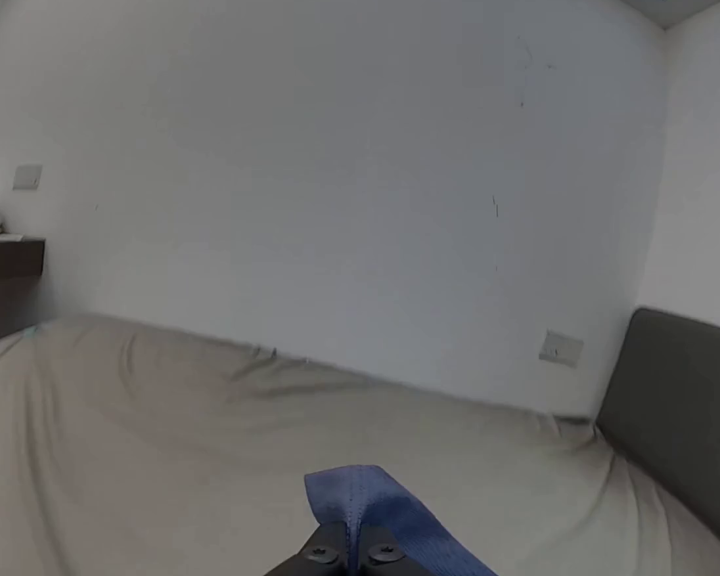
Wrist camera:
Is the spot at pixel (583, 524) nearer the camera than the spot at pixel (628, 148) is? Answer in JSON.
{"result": true}
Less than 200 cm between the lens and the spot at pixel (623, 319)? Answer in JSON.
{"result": true}
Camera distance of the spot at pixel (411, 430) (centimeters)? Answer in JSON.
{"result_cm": 86}
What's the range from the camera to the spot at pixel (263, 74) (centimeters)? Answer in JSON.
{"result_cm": 111}
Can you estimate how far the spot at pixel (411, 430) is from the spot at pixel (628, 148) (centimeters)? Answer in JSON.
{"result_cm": 132}
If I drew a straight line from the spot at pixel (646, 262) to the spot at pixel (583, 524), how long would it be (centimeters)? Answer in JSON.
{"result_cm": 108}
